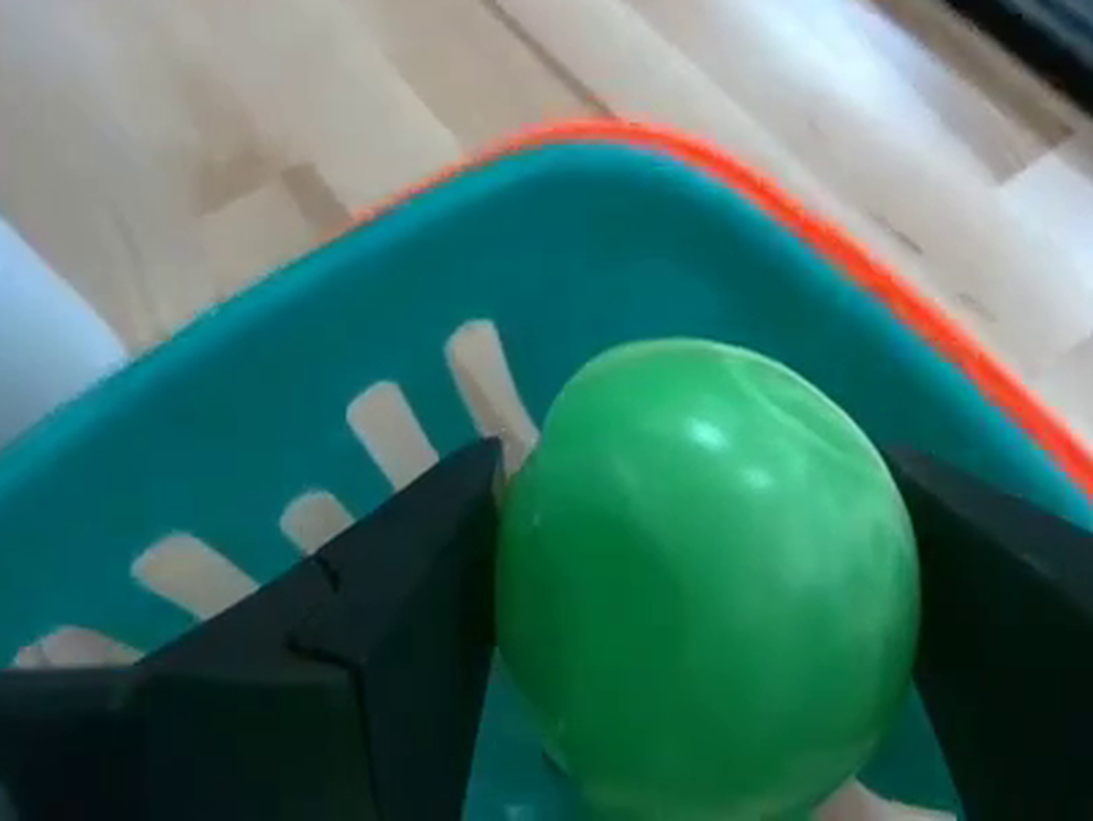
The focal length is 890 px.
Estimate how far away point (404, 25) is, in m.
0.32
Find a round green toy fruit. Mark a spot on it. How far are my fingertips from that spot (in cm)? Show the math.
Where the fingertips would meet: pixel (714, 481), depth ≈ 10.9 cm
Round green toy fruit: pixel (704, 574), depth ≈ 7.8 cm
Ahead = object depth − fingertip depth = 7.8 − 10.9 = -3.1 cm
Right of the fingertips ≈ -0.4 cm
Down from the fingertips ≈ 0.3 cm
Distance = √(ahead² + right² + down²) = √((-3.1)² + (-0.4)² + 0.3²) = 3.1 cm
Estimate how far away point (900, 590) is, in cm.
8.4
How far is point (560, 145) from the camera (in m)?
0.18
